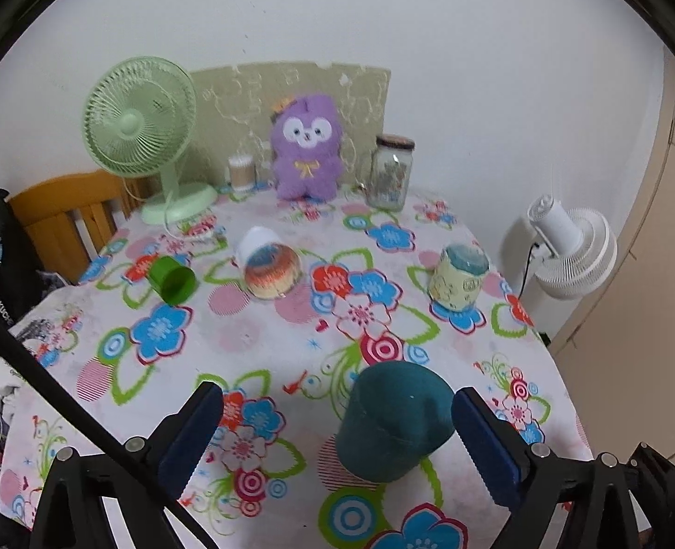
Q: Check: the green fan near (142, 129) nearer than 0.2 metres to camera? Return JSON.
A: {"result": false}
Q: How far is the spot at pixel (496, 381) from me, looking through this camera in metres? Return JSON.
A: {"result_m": 0.266}
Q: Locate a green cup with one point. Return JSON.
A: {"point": [172, 280]}
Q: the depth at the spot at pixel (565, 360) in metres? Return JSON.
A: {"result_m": 0.997}
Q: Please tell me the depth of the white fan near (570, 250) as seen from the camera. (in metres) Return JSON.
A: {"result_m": 0.563}
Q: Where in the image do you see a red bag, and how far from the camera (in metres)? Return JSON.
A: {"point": null, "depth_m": null}
